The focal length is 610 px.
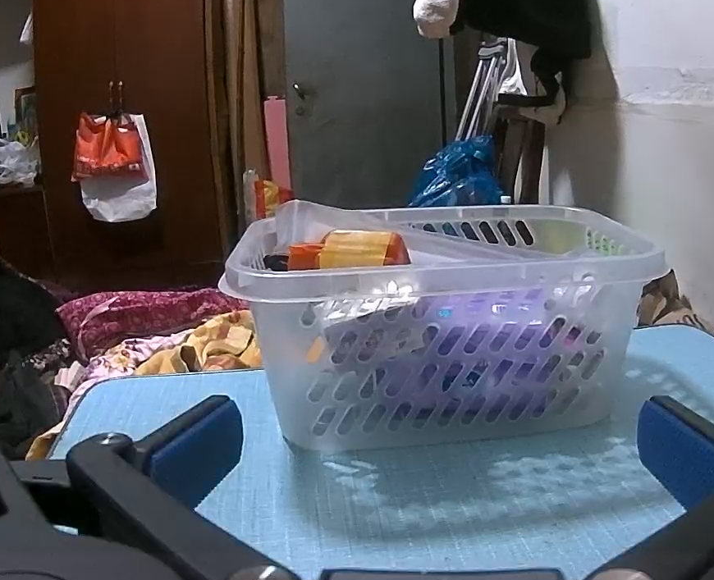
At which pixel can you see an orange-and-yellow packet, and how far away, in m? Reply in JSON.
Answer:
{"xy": [350, 248], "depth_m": 0.407}

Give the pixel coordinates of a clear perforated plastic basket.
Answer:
[612,255]

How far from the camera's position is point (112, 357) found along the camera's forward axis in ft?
4.059

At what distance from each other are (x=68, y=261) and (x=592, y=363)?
2.603 m

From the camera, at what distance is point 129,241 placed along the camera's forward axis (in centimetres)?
255.2

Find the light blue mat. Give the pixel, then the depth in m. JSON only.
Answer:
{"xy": [440, 501], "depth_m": 0.347}

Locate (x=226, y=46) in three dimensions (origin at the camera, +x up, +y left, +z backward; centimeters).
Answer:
(112.7, 63.6, -267.3)

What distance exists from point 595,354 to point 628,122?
44.73 inches

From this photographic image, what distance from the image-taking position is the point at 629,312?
15.32 inches

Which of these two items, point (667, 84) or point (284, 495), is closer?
point (284, 495)

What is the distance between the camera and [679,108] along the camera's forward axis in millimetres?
1114

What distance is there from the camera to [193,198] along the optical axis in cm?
253.8

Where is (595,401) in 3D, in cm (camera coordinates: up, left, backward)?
(-8.1, -16.7, -40.6)

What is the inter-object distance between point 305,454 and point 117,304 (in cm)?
107.0

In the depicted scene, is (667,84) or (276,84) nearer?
(667,84)

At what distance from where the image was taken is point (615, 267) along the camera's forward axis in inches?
14.05

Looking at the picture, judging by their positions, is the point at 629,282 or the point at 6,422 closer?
the point at 629,282

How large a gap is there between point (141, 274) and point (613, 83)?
2.062 m

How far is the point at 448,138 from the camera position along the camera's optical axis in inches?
117.04

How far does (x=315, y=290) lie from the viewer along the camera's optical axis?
0.353m
